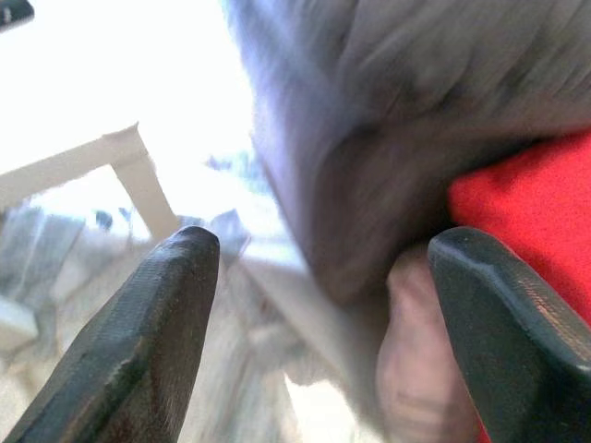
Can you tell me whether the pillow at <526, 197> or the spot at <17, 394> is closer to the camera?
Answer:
pillow at <526, 197>
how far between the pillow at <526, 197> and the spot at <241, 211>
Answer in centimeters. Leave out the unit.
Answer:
59.0
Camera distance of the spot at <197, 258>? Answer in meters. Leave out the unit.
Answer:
0.083
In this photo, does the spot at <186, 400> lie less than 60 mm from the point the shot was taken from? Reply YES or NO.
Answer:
NO
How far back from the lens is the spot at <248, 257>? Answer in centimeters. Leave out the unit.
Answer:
72.6
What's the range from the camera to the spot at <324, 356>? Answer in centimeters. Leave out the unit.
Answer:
63.1
